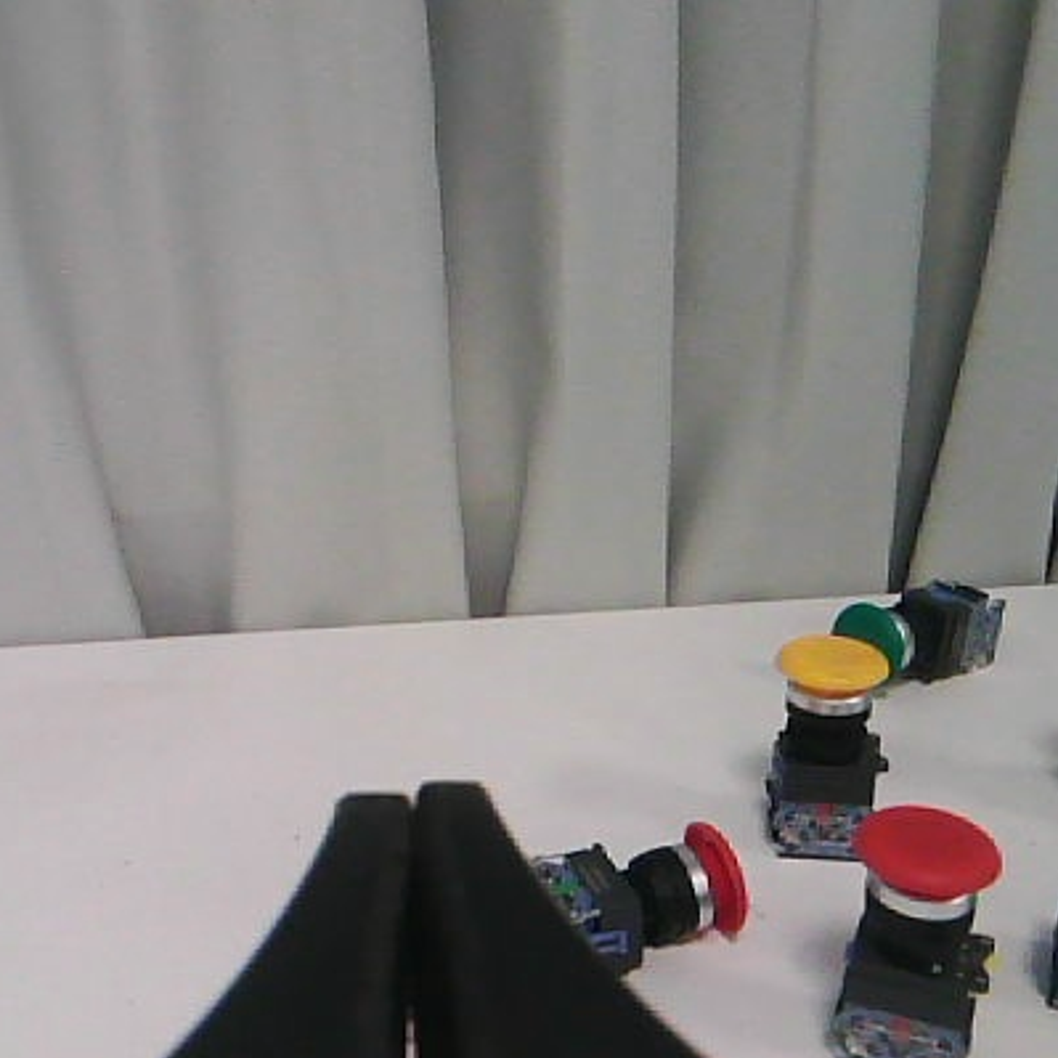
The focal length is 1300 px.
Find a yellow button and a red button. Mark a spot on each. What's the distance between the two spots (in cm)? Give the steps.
Yellow button: at (828, 666), depth: about 45.4 cm
Red button: at (929, 852), depth: about 35.6 cm
Gap across the image: about 4.4 cm
Depth gap = 45.4 - 35.6 = 9.8 cm
Total distance = sqrt(gap across the image^2 + depth gap^2) = sqrt(4.4^2 + 9.8^2) = 10.7 cm
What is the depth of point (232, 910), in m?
0.456
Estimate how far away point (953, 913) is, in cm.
34.9
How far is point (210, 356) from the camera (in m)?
0.609
